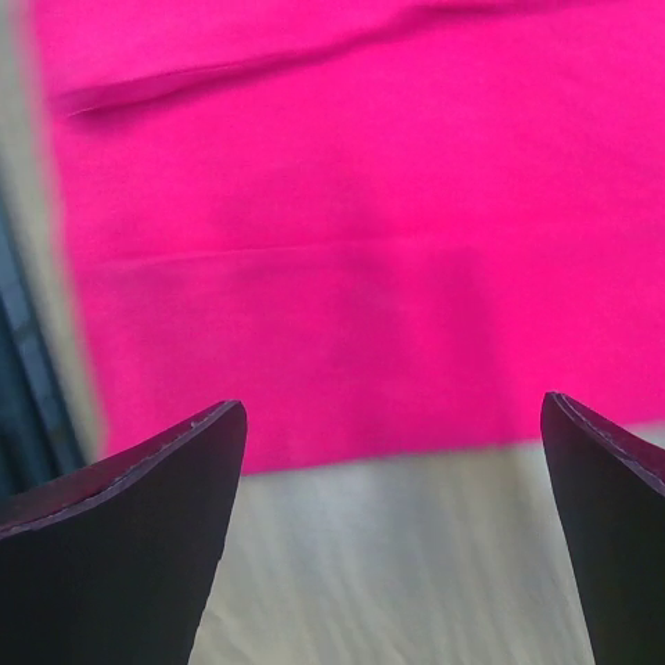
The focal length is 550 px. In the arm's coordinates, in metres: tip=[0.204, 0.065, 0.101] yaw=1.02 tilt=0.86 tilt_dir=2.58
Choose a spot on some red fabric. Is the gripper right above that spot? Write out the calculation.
Red fabric: pixel (371, 220)
Where the gripper would land: (397, 380)
Error right in the image ~ -0.010 m
Error up in the image ~ 0.066 m
Image right, in the arm's axes = (cos(yaw), sin(yaw)) = (cos(1.02), sin(1.02)) = (0.523, 0.852)
Image up, in the arm's axes = (-sin(yaw), cos(yaw)) = (-0.852, 0.523)
Move = error right * image right + error up * image up = -0.010 * (0.523, 0.852) + 0.066 * (-0.852, 0.523) = (-0.061, 0.026) m
Target = tip + move = (0.204, 0.065) + (-0.061, 0.026) = (0.143, 0.091) m
Distance to move = sqrt((-0.061)**2 + 0.026**2) = 0.066 m
Lined up (within 0.02 m)? 0.066 >= 0.02, so no
